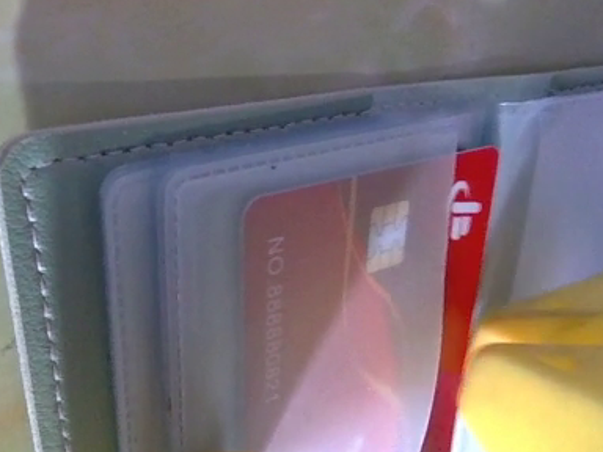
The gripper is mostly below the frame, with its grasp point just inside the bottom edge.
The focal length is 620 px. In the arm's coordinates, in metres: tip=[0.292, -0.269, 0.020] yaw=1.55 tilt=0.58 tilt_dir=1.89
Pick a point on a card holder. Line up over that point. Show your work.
Card holder: at (51, 350)
Where the gripper would land: (222, 448)
Offset right in the picture ≈ -0.023 m
Offset up in the picture ≈ 0.020 m
Picture right, in the arm's axes = (cos(yaw), sin(yaw)) = (cos(1.55), sin(1.55)) = (0.021, 1.000)
Picture up, in the arm's axes = (-sin(yaw), cos(yaw)) = (-1.000, 0.021)
Move = offset right · picture right + offset up · picture up = -0.023 · (0.021, 1.000) + 0.020 · (-1.000, 0.021) = (-0.020, -0.023) m
New position = tip + move = (0.292, -0.269) + (-0.020, -0.023) = (0.272, -0.292) m
Length of the move = √((-0.020)² + (-0.023)²) = 0.030 m
Lined up to begin with (within 0.02 m)? 0.030 ≥ 0.02, so no
